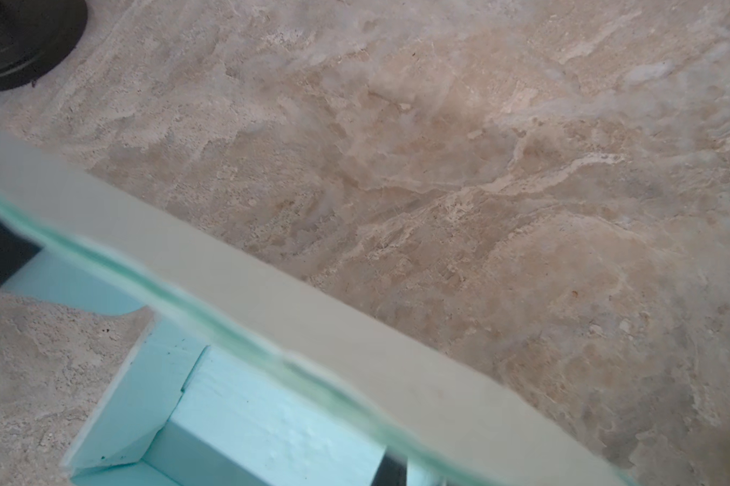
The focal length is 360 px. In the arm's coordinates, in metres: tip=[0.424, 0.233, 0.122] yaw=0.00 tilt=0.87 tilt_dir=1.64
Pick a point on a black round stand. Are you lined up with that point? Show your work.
Black round stand: pixel (9, 26)
Where the gripper would land, going straight down: (432, 440)
Error right in the picture ≈ -0.330 m
Error up in the picture ≈ 0.286 m
Picture right, in the arm's axes = (cos(yaw), sin(yaw)) = (cos(0.00), sin(0.00)) = (1.000, 0.000)
Picture up, in the arm's axes = (-sin(yaw), cos(yaw)) = (0.000, 1.000)
Move = error right × picture right + error up × picture up = -0.330 × (1.000, 0.000) + 0.286 × (0.000, 1.000) = (-0.330, 0.286) m
Goal = tip + move = (0.424, 0.233) + (-0.330, 0.286) = (0.094, 0.519) m
Distance to move = √((-0.330)² + 0.286²) = 0.437 m
Lined up (within 0.02 m)? 0.437 ≥ 0.02, so no
